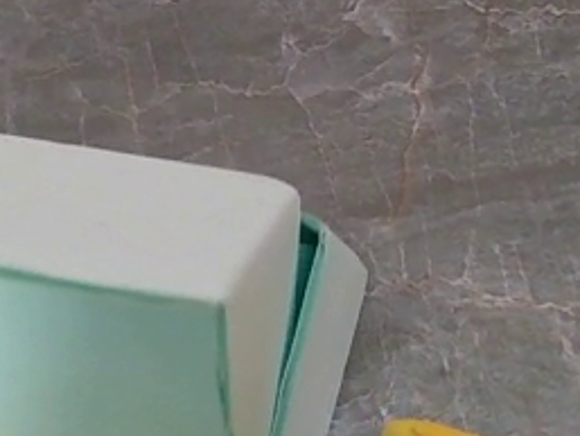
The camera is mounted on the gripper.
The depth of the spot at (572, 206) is 21.3 cm.
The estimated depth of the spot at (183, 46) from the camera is 22.9 cm.
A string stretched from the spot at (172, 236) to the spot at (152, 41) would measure 13.1 cm.
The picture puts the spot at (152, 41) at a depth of 23.0 cm.
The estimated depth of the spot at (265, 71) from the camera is 22.5 cm.
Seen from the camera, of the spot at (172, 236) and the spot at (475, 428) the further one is the spot at (475, 428).
